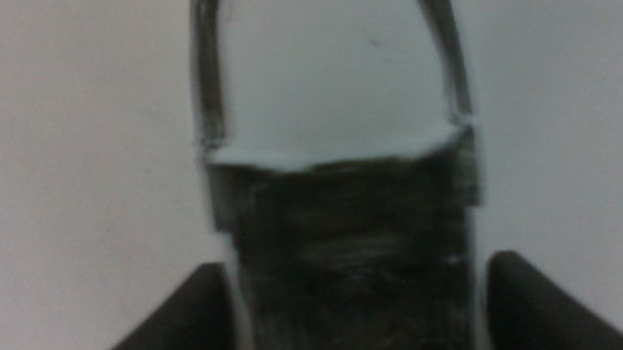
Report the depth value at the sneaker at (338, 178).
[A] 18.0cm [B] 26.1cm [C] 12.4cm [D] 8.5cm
D
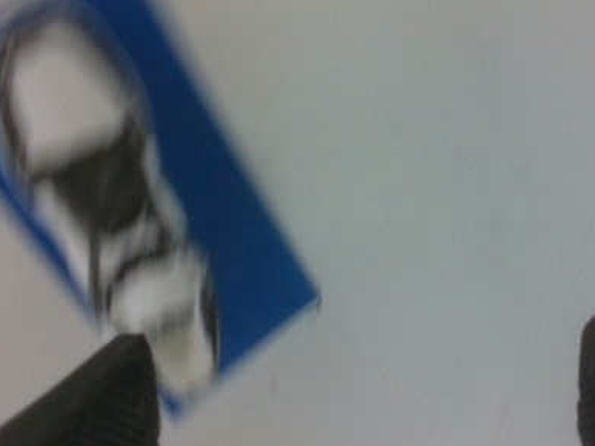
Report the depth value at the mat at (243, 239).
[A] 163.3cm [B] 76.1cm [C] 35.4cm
C
